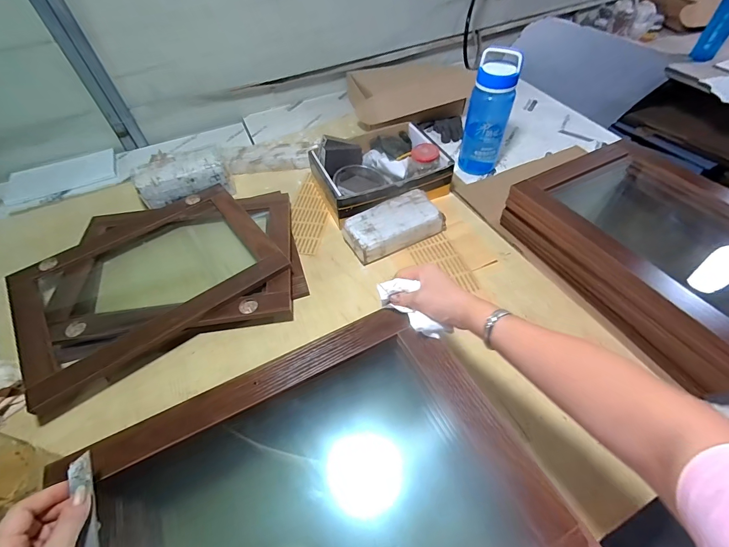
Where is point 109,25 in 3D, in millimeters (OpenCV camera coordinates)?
(-663, -644, 906)

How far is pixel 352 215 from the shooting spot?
0.817 meters

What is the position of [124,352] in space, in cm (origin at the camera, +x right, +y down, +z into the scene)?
(-43.1, 14.2, 61.3)

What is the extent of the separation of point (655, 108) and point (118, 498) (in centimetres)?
232.9

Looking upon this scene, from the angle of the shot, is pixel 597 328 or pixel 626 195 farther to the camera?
pixel 626 195

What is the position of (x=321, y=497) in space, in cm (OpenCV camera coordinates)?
(-11.0, 57.4, 87.9)

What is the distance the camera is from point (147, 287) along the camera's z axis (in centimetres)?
75.9

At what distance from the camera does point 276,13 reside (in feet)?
3.534

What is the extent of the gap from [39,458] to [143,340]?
212 millimetres

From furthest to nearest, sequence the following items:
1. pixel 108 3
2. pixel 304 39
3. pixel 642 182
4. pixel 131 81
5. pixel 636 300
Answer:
pixel 304 39 > pixel 131 81 > pixel 108 3 > pixel 642 182 > pixel 636 300

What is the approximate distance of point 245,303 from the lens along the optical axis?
0.666 metres

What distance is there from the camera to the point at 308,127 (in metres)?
1.181

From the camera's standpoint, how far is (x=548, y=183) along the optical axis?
0.905 m

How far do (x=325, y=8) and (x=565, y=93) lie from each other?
39.62 inches

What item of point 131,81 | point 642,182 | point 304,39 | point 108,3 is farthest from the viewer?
point 304,39

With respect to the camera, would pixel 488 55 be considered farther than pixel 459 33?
No

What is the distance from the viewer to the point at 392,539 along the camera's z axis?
869mm

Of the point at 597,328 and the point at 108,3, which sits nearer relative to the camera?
the point at 597,328

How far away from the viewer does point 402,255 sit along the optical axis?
0.788m

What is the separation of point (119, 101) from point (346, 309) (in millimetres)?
952

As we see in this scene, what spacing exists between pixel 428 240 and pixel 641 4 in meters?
1.653

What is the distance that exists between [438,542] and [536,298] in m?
0.658

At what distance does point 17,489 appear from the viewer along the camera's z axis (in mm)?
435
